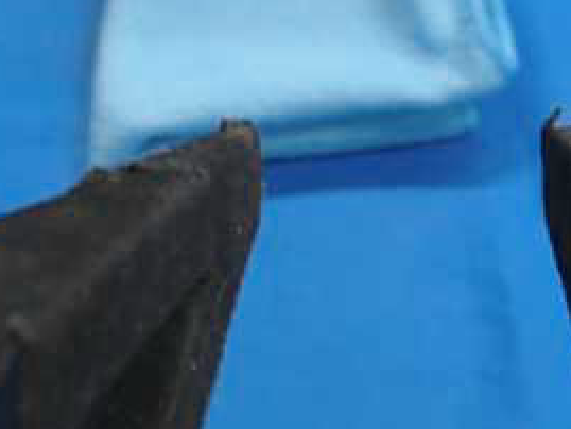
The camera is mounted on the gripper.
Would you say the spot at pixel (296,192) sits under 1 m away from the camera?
yes
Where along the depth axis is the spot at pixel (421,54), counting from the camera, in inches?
roughly 19.6 in
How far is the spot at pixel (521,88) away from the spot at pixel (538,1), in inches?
roughly 2.2 in
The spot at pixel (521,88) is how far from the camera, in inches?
roughly 20.2 in
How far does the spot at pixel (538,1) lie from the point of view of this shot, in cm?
roughly 55.0 cm
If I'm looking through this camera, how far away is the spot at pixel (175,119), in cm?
roughly 48.5 cm
